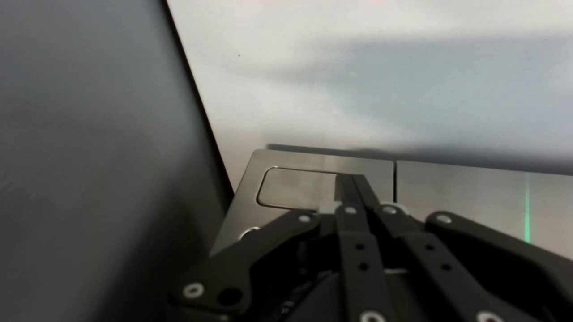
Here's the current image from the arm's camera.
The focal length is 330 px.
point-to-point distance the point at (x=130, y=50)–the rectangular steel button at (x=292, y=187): 12 centimeters.
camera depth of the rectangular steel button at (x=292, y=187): 20 centimeters.
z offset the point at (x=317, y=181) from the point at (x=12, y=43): 8 centimeters.
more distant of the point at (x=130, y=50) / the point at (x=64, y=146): The point at (x=130, y=50).
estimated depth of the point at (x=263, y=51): 20 centimeters.
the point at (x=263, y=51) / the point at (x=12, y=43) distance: 12 centimeters.
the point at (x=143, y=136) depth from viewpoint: 20 centimeters.
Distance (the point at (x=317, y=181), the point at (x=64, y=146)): 13 centimeters.
